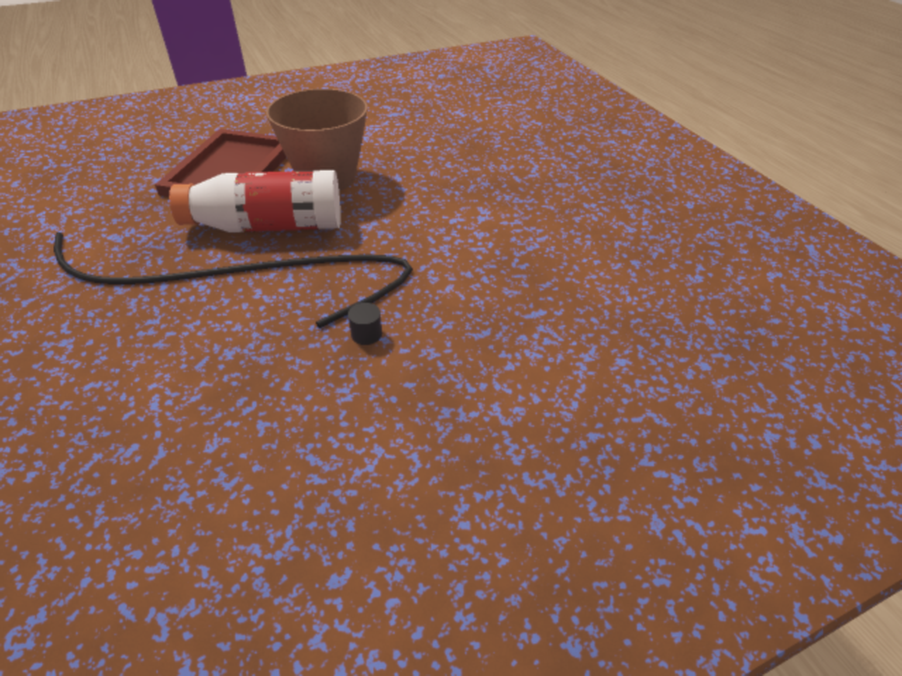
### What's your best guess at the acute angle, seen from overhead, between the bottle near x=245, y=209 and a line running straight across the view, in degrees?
5

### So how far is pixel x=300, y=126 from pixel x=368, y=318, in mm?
240

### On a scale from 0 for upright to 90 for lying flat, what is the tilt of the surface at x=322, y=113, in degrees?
14

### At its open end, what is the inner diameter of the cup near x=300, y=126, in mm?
77

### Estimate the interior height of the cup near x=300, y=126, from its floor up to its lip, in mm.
56

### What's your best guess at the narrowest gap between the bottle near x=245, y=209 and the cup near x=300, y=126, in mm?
18

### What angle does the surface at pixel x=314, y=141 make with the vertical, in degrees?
12

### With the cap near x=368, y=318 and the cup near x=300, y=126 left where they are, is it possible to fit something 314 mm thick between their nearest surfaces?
nope

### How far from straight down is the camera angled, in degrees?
45

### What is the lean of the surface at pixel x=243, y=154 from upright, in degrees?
90

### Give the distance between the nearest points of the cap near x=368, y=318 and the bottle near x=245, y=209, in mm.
100

